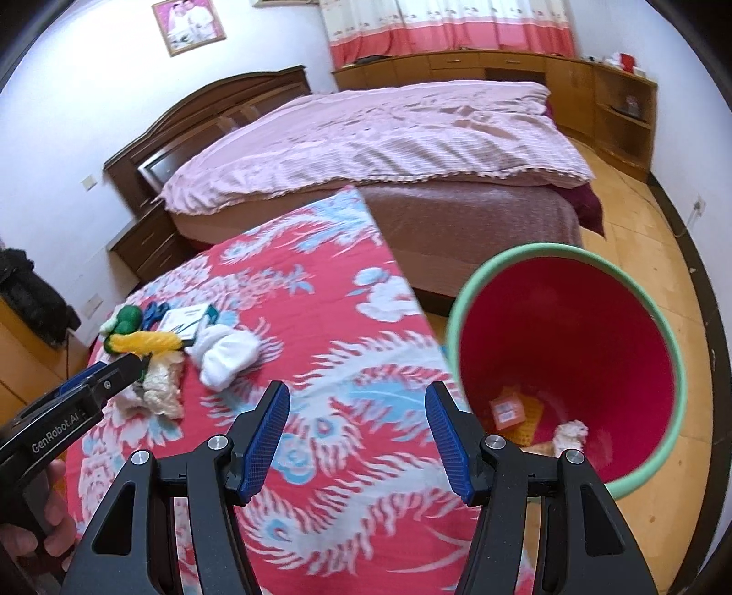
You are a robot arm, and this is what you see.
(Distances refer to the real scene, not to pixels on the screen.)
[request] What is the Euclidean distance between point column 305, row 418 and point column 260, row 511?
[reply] Straight line: 7.6cm.
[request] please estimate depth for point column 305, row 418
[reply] Looks like 18.1cm.
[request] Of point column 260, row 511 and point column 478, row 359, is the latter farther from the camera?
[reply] yes
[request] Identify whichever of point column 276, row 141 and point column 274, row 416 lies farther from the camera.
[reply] Point column 276, row 141.
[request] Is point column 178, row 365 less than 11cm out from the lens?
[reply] no
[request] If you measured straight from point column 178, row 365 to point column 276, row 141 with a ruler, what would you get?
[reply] About 137.0cm.
